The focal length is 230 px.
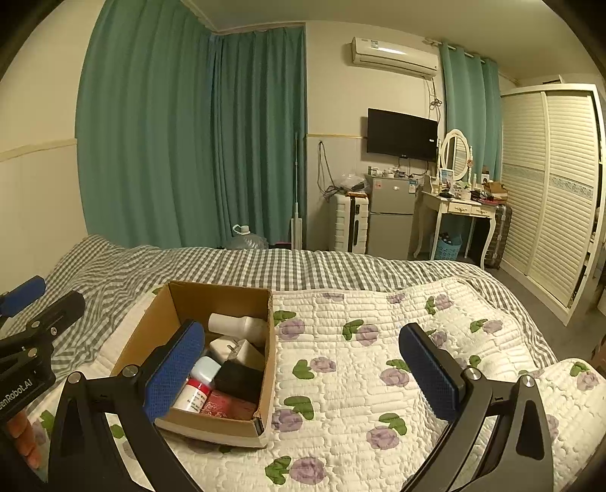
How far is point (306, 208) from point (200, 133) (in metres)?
1.219

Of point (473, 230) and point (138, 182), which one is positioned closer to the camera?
point (138, 182)

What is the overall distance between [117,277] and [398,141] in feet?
7.228

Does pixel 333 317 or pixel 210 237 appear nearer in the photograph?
pixel 333 317

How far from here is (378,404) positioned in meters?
0.269

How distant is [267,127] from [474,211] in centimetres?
201.2

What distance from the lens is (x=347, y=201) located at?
1.733 m

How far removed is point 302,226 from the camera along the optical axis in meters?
2.276

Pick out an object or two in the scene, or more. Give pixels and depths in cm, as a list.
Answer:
- black block (241, 380): 26.8 cm
- small fridge (390, 216): 179.3 cm
- dressing table (458, 208): 164.5 cm
- dark television (402, 134): 179.3 cm
- white quilt (379, 379): 30.9 cm
- red packet (227, 405): 25.4 cm

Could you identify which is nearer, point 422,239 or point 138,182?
point 138,182

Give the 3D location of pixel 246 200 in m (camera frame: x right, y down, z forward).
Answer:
(-0.556, -0.527, 2.205)

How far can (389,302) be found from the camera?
1.486 ft

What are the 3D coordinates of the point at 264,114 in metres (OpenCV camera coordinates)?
(-0.361, -1.300, 1.870)

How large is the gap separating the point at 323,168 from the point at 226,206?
1008 mm

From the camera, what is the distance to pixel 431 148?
1.811 metres

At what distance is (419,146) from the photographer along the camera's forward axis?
5.971ft

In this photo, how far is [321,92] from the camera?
5.791 feet

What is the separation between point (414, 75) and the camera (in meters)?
1.583
